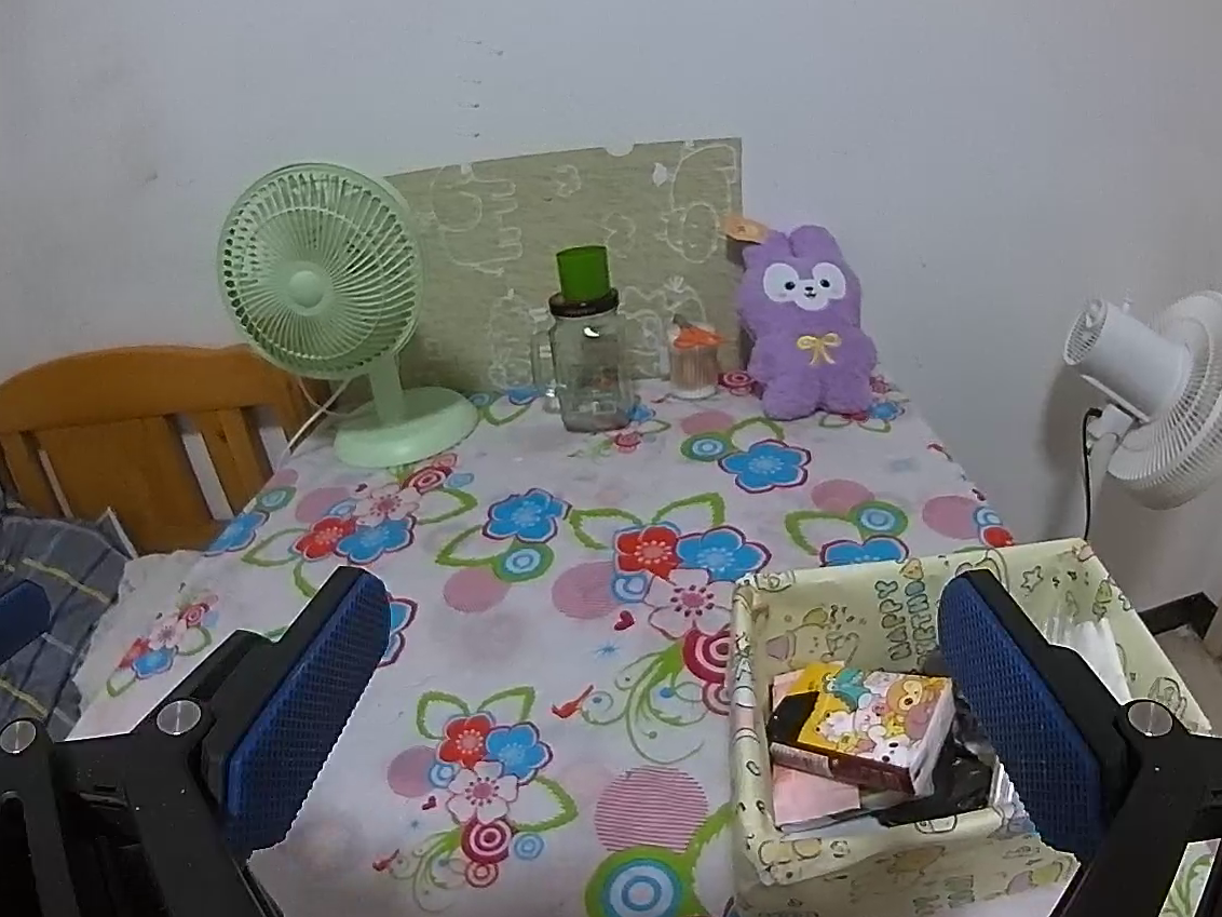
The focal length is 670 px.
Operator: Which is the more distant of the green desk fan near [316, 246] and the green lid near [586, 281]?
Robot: Of the green desk fan near [316, 246] and the green lid near [586, 281], the one with the larger depth is the green lid.
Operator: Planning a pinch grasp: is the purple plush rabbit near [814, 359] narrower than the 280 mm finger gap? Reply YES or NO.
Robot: YES
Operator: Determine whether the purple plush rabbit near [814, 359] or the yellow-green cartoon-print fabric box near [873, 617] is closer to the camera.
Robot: Between the yellow-green cartoon-print fabric box near [873, 617] and the purple plush rabbit near [814, 359], the nearer to the camera turns out to be the yellow-green cartoon-print fabric box.
